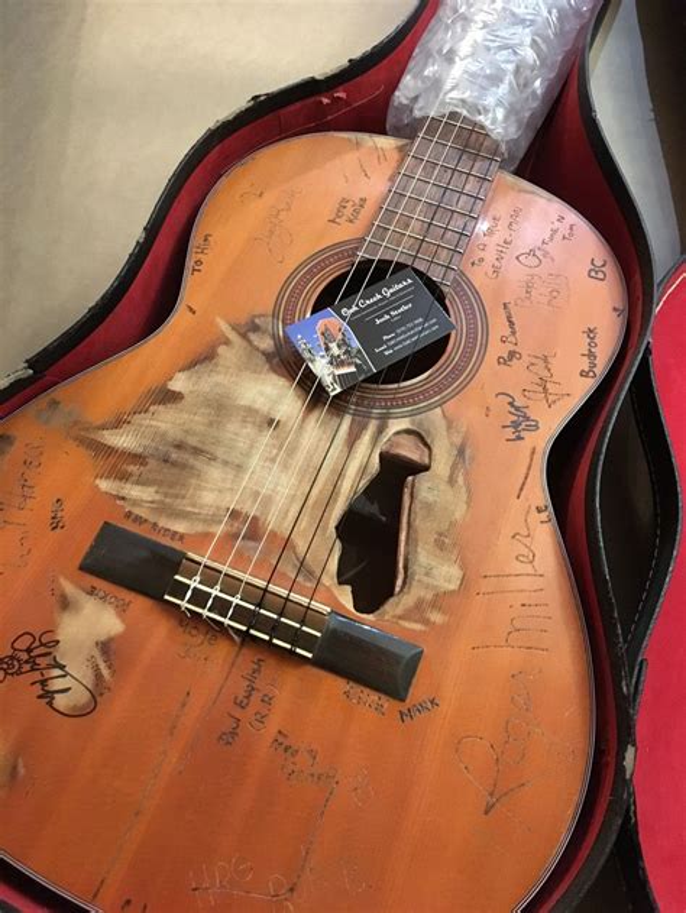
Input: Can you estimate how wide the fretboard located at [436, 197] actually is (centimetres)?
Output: Close to 5.8 cm.
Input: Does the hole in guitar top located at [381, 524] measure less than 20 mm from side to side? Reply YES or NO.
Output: NO
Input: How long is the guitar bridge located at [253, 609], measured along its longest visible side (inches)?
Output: It comes to about 7.0 in.
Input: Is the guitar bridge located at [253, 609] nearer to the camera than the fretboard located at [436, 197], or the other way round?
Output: The guitar bridge is the nearer one.
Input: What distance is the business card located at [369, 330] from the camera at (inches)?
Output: 25.1 in, roughly.
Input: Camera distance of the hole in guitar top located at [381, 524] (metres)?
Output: Its depth is about 0.627 m.
